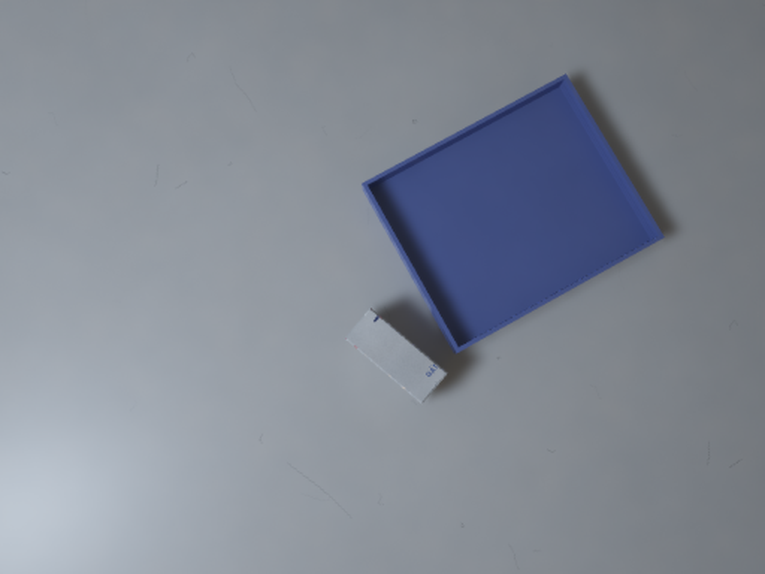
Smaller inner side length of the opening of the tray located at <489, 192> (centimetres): 9.9
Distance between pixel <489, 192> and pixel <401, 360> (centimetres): 10.8
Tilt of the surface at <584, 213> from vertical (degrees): 90
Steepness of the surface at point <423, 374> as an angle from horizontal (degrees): 0
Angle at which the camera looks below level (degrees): 84
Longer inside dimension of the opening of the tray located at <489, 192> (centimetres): 12.2
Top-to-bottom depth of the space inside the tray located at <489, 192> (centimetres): 1.2
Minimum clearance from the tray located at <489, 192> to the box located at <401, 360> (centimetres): 1.2
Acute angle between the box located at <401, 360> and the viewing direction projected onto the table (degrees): 51
